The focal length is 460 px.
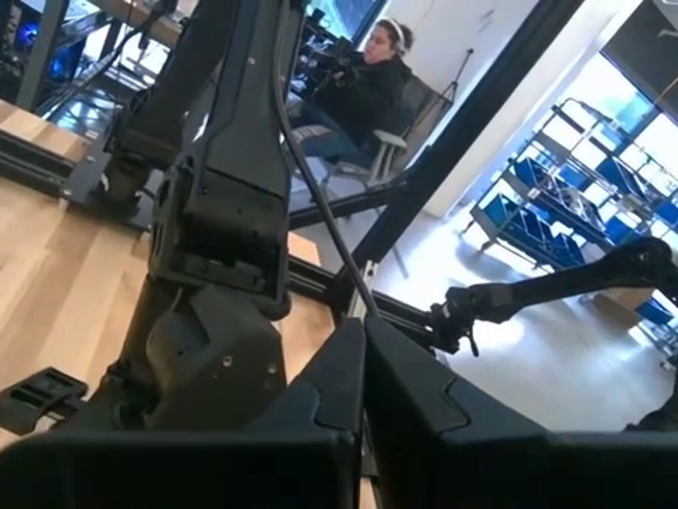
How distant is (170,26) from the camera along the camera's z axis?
1603 mm

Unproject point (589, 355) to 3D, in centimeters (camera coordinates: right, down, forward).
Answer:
(228.2, 92.2, 419.8)

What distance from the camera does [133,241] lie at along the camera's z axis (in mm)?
600

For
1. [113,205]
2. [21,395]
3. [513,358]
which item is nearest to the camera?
[21,395]

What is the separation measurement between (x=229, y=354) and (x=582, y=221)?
16.923 feet

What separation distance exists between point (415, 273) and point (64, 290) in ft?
10.089

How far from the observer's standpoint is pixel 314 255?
84.8 centimetres

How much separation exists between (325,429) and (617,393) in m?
4.601

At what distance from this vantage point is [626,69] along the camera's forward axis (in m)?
4.601

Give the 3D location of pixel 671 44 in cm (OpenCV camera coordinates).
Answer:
(320.8, -202.5, 448.1)

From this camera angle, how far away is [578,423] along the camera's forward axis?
9.729ft

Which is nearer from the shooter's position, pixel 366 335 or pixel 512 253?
pixel 366 335

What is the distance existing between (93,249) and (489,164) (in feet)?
14.953

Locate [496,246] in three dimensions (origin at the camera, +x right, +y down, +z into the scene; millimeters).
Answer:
(1650, -81, 4852)

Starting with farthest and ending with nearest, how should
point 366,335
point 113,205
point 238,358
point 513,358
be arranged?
point 513,358 > point 113,205 > point 238,358 > point 366,335

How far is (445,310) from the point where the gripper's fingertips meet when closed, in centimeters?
77.3

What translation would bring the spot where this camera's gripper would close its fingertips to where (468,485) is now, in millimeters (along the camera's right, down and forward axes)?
(7, 6, -59)

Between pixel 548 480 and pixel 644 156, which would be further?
pixel 644 156

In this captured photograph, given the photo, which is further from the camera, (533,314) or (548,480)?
(533,314)

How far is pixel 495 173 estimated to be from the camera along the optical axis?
4.762 meters

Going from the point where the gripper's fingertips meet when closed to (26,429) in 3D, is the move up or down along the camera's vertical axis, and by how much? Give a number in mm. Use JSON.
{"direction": "down", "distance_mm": 95}

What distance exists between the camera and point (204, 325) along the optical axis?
0.733ft

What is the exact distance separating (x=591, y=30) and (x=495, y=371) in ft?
10.054

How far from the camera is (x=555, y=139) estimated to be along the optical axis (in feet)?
15.438

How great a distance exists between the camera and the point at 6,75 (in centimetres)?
217.5

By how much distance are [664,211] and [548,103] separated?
6.087 ft

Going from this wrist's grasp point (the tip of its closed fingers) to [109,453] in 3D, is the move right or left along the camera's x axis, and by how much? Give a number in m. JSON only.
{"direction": "left", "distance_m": 0.024}
